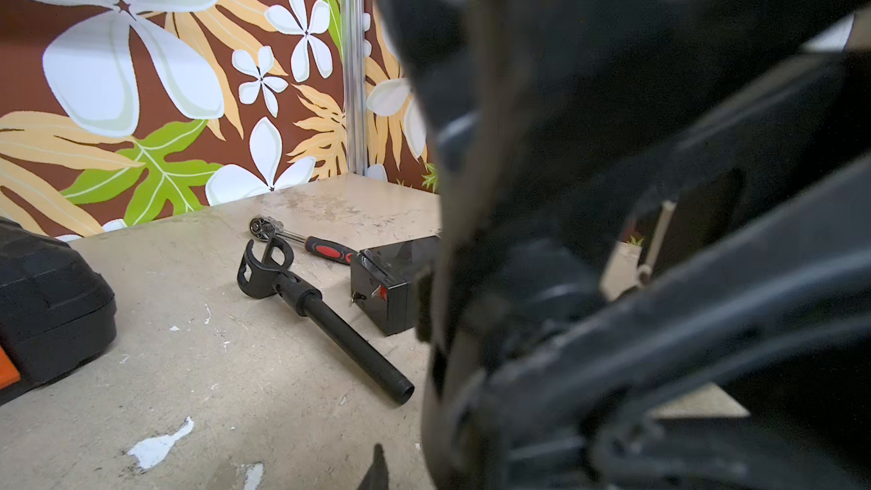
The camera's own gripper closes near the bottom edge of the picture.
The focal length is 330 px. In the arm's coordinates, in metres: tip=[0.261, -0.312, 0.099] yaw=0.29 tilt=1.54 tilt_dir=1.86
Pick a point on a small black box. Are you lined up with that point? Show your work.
Small black box: at (386, 266)
Spot straight below the gripper: below the image
Gap right in the image ≈ -0.050 m
Gap up in the image ≈ 0.205 m
Image right, in the arm's axes = (cos(yaw), sin(yaw)) = (cos(0.29), sin(0.29)) = (0.958, 0.286)
Image up, in the arm's axes = (-sin(yaw), cos(yaw)) = (-0.286, 0.958)
Move = gap right × image right + gap up × image up = -0.050 × (0.958, 0.286) + 0.205 × (-0.286, 0.958) = (-0.107, 0.182) m
Target = tip + move = (0.261, -0.312) + (-0.107, 0.182) = (0.154, -0.130) m
Length of the move = √((-0.107)² + 0.182²) = 0.211 m
Lined up (within 0.02 m)? 0.211 ≥ 0.02, so no
